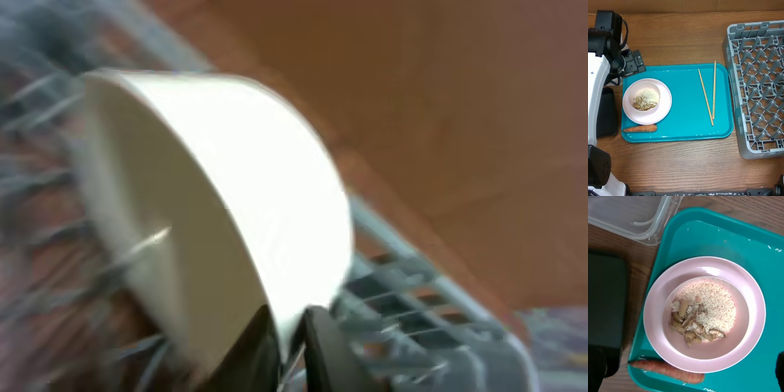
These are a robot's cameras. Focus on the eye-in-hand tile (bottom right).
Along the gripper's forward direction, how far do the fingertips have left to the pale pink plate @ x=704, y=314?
15.6 cm
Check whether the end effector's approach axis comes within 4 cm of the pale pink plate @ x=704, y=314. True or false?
false
